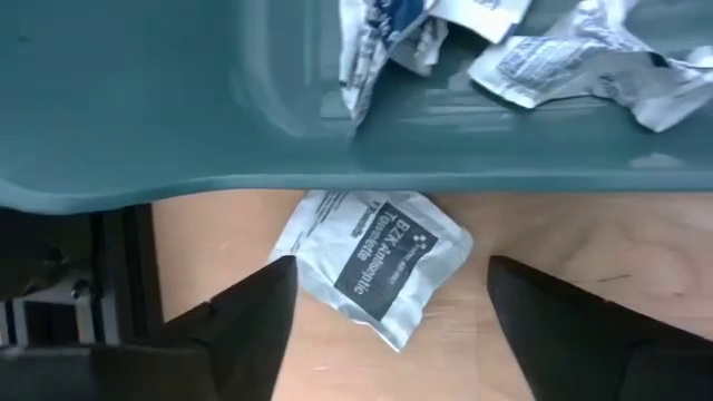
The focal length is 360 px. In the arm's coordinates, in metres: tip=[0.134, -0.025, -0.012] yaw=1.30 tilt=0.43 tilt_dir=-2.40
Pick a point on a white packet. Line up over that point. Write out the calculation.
White packet: pixel (377, 245)
Going straight down, the gripper lands at: (392, 267)
Offset right in the image: about -0.005 m
Offset up in the image: about 0.006 m
Image right, in the arm's axes = (cos(yaw), sin(yaw)) = (cos(1.30), sin(1.30)) = (0.267, 0.964)
Image up, in the arm's axes = (-sin(yaw), cos(yaw)) = (-0.964, 0.267)
Move = offset right * image right + offset up * image up = -0.005 * (0.267, 0.964) + 0.006 * (-0.964, 0.267) = (-0.007, -0.003) m
Goal = tip + move = (0.134, -0.025) + (-0.007, -0.003) = (0.127, -0.028) m
Length of the move = sqrt((-0.007)^2 + (-0.003)^2) = 0.008 m
Lined up before moving (within 0.02 m)? 0.008 < 0.02, so yes
